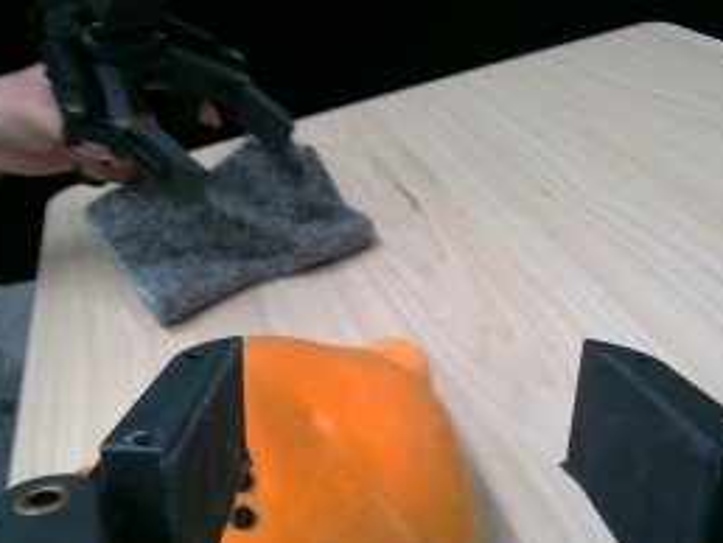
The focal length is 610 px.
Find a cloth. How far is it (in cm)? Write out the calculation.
Location: (270, 225)
Edges: (121, 266), (332, 182)
Apparent size = √((332 − 121)² + (266 − 182)²) = 227 px
Physical size ≈ 14.4 cm
Depth = focal length × physical size ÷ apparent size = 610 × 14.4 ÷ 227 = 38.7 cm
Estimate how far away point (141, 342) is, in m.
0.36
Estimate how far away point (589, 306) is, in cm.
31.7
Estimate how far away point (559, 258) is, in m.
0.35
